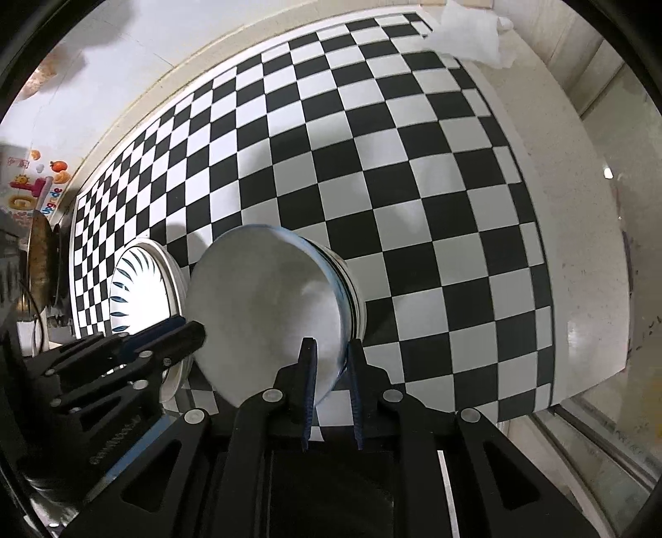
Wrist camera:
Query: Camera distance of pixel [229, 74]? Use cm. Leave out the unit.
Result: 24.9
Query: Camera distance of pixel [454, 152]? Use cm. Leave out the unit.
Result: 17.6
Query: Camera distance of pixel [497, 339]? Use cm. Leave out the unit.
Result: 16.8
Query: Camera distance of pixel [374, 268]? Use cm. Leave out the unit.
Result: 19.6
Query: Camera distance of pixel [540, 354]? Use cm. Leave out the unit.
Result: 15.3
